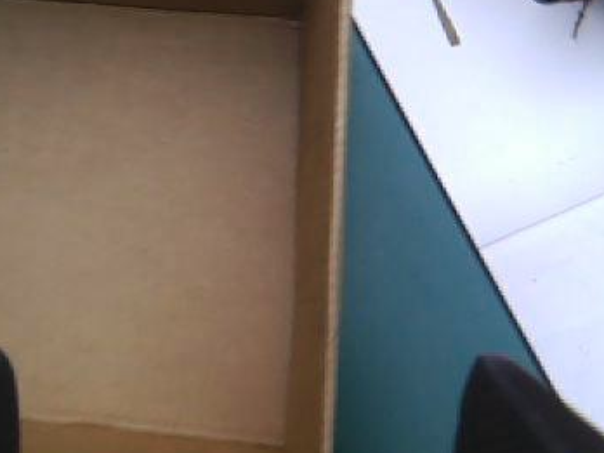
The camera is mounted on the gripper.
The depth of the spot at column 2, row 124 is 0.351 meters.
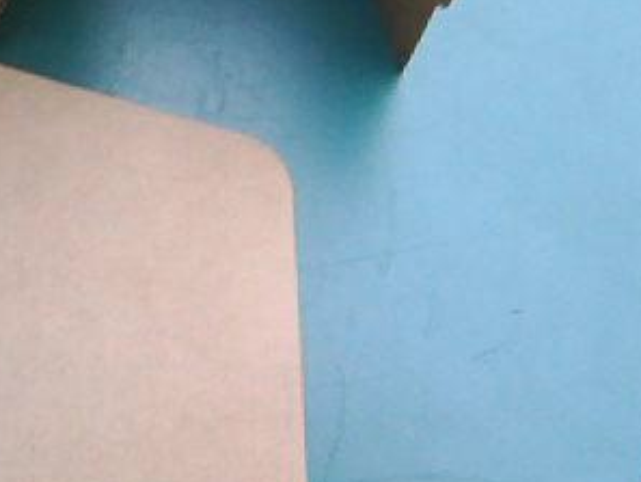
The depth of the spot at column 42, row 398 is 0.296 meters.
